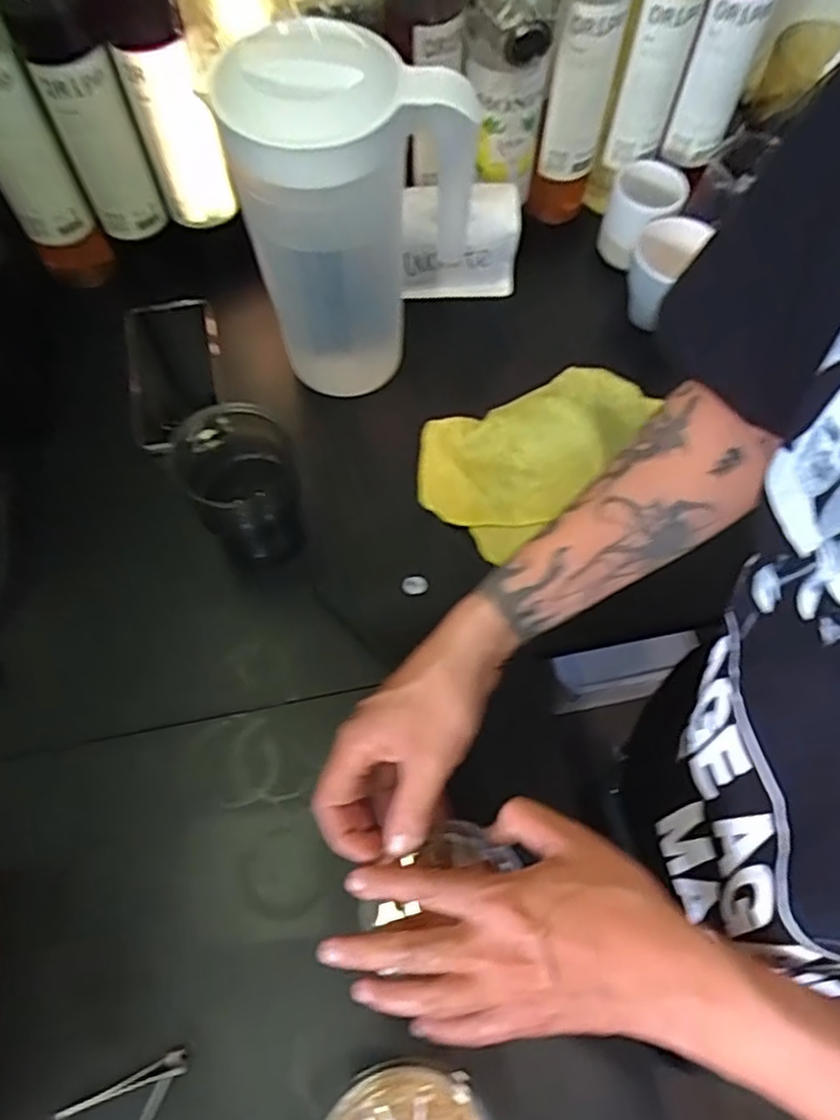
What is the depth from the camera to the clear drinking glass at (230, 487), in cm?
53.1
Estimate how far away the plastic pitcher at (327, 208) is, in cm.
51.7
